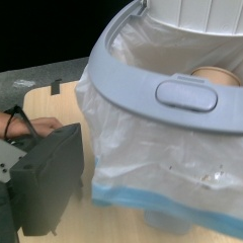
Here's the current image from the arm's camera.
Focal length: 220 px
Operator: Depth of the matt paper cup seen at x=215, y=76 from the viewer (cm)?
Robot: Relative to the camera, the matt paper cup seen at x=215, y=76 sits at a depth of 28 cm.
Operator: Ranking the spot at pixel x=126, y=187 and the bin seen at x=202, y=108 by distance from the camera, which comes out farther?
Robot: Of the pair the spot at pixel x=126, y=187 and the bin seen at x=202, y=108, the one farther out is the spot at pixel x=126, y=187.
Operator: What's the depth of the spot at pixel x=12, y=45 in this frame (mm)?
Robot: The camera is separated from the spot at pixel x=12, y=45 by 1363 mm.
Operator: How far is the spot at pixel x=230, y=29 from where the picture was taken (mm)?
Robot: The z-distance from the camera to the spot at pixel x=230, y=29 is 235 mm.
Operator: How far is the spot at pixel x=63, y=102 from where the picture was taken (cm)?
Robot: The depth of the spot at pixel x=63, y=102 is 52 cm.
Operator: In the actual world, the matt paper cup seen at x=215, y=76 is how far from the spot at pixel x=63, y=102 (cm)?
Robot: Straight-line distance, the matt paper cup seen at x=215, y=76 to the spot at pixel x=63, y=102: 35 cm.
